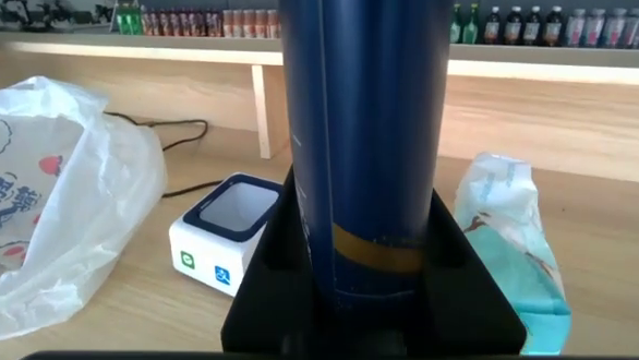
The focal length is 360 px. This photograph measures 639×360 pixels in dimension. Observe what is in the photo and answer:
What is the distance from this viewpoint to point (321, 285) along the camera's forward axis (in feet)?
0.248

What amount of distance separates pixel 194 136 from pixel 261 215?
1.318 ft

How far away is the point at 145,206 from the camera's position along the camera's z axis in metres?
0.372

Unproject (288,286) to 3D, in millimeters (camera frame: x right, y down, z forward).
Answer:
(-6, 22, 73)

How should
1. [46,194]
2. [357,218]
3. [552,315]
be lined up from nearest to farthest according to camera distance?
[357,218], [552,315], [46,194]

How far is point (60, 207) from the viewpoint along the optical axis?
1.016 feet

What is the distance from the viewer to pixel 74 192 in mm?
321

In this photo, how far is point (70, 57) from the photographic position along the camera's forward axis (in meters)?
0.763

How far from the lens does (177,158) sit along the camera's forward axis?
61.1 cm

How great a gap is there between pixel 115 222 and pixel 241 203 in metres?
0.119

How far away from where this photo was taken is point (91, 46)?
588 mm

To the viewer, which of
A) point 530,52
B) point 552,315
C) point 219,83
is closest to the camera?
point 552,315

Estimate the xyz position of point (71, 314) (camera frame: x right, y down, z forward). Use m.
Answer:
(-0.214, 0.116, 0.313)

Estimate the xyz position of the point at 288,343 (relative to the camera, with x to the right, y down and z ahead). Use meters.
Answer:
(-0.005, 0.029, 0.063)

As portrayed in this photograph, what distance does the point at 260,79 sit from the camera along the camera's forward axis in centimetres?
53.8

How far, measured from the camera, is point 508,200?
29.5 centimetres

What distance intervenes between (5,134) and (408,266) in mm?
576

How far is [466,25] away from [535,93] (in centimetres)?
138.2

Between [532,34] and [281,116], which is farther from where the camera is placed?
[532,34]

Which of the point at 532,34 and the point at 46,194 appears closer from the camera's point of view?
the point at 46,194

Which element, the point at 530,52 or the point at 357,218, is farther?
the point at 530,52

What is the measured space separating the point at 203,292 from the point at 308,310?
11.84 inches

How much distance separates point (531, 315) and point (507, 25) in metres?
1.693
